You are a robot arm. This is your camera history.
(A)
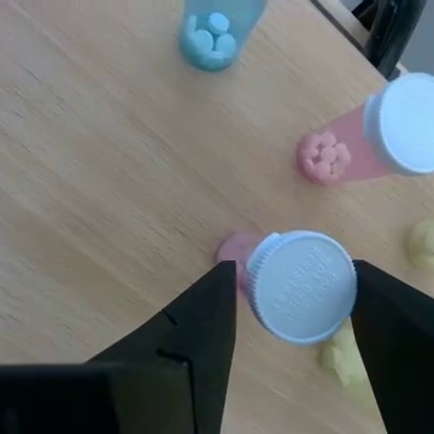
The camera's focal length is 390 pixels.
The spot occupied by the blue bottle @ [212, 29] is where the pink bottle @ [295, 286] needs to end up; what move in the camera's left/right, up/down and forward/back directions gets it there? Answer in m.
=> left 0.026 metres, up 0.082 metres, forward 0.049 metres
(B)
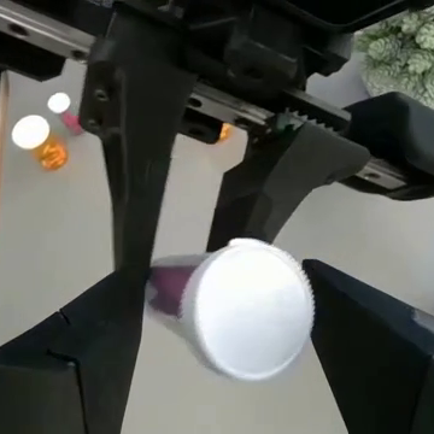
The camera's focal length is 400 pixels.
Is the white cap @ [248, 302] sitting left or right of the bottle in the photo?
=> right
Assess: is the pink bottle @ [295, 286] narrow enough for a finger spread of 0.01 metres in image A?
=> no
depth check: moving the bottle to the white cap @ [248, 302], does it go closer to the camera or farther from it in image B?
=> closer
